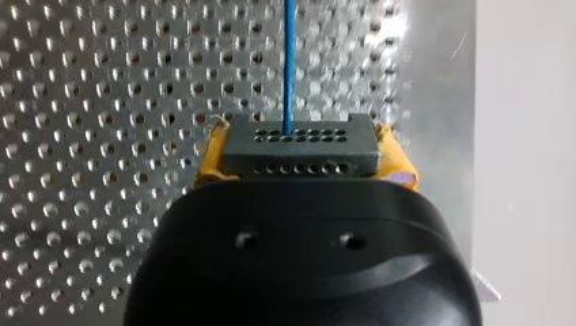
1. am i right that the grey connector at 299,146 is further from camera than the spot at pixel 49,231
No
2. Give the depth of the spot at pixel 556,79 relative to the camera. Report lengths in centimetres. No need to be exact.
29
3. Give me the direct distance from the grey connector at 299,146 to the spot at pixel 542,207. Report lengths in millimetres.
278
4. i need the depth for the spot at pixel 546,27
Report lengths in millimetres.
288
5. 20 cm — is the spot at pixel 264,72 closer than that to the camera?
No
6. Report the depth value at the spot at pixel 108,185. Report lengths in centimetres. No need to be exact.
27
